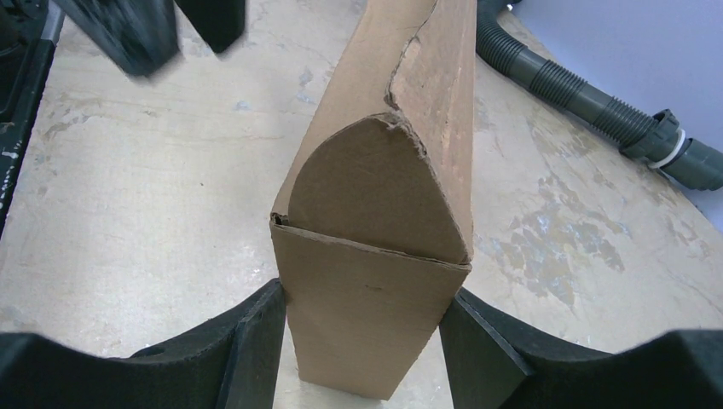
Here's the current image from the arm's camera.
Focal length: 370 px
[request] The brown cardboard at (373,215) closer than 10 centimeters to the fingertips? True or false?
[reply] True.
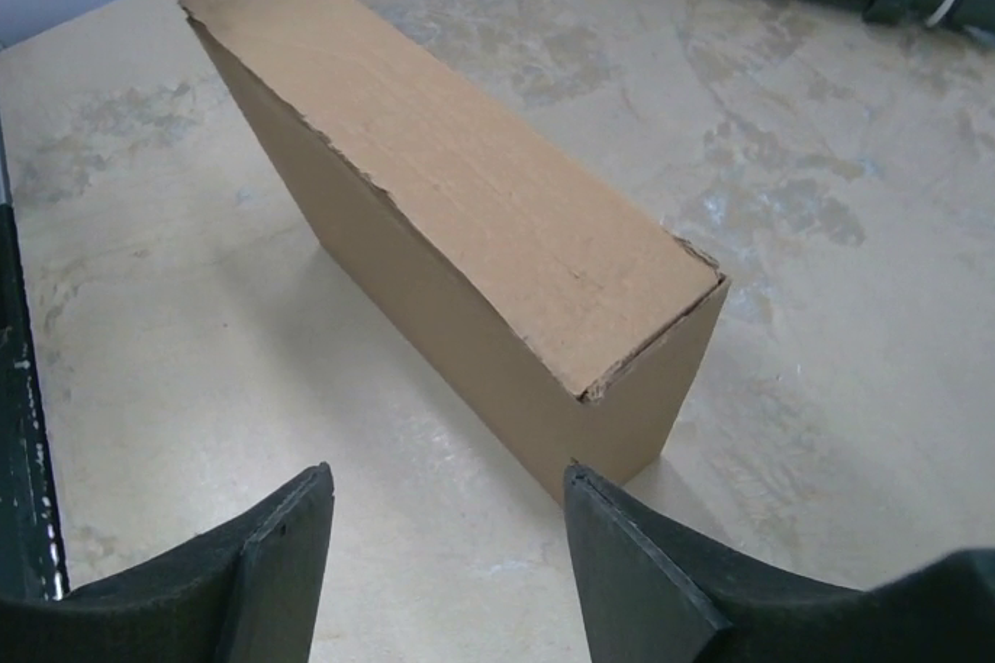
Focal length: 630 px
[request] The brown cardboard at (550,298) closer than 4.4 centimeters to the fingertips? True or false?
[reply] False.
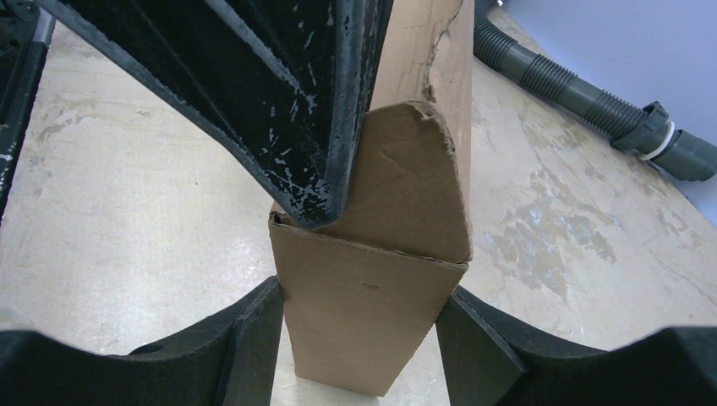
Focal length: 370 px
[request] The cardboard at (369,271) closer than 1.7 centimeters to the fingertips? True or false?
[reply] False.
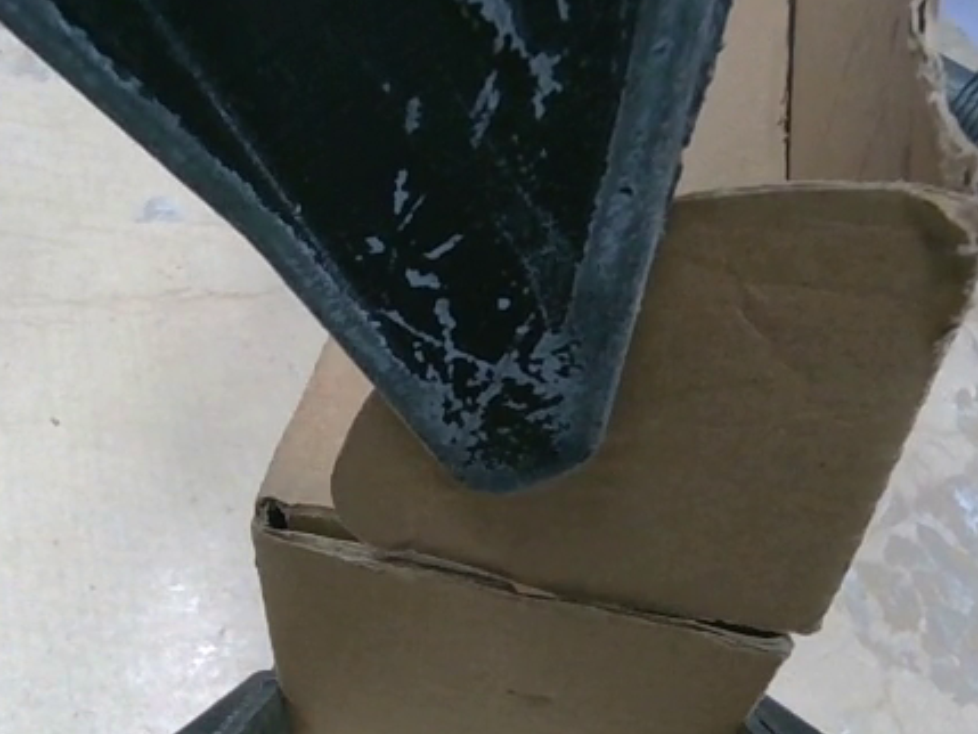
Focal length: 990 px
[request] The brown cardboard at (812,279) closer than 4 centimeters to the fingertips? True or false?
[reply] False.
